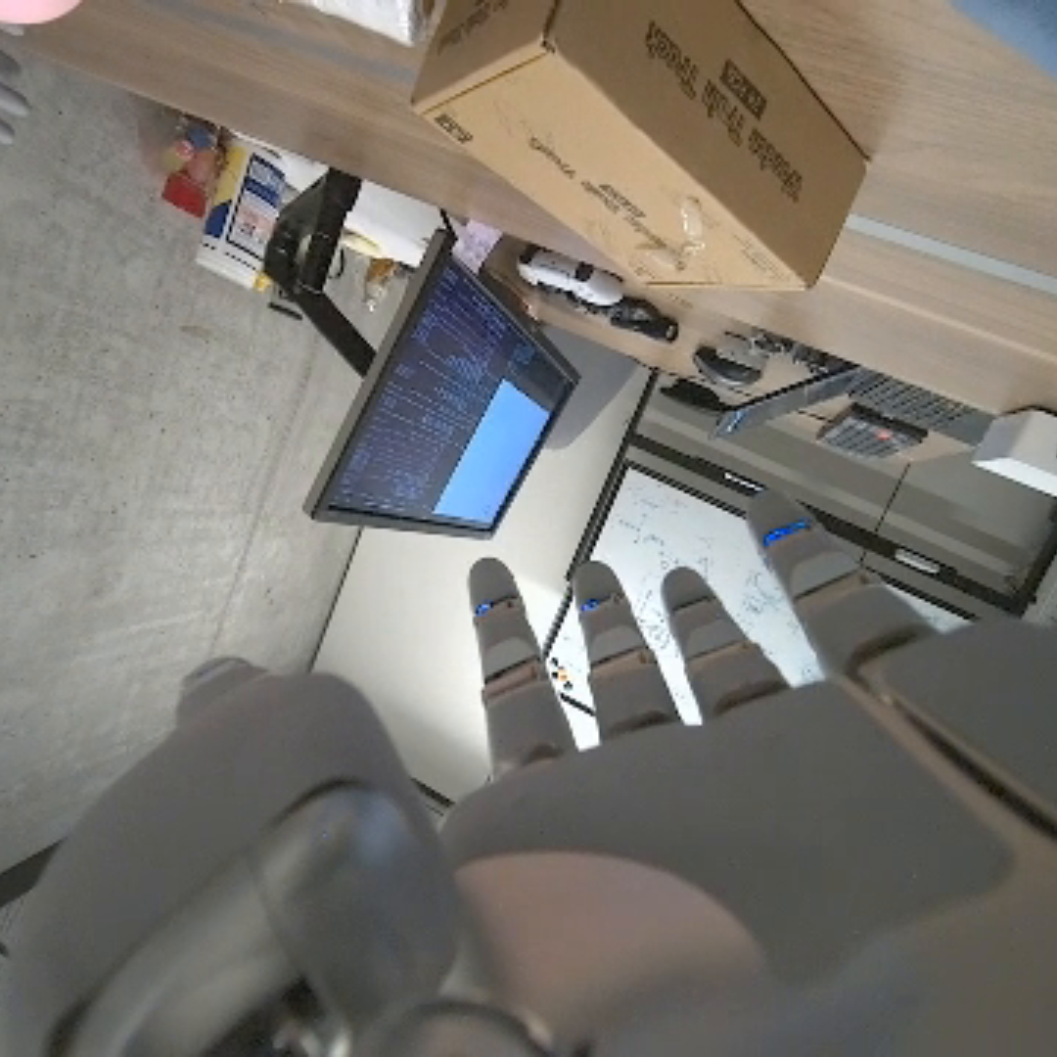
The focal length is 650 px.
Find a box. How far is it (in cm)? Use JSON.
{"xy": [629, 104], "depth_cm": 28.3}
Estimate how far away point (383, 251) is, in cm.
151.0
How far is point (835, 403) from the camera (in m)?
1.087
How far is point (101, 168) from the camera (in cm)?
111.8
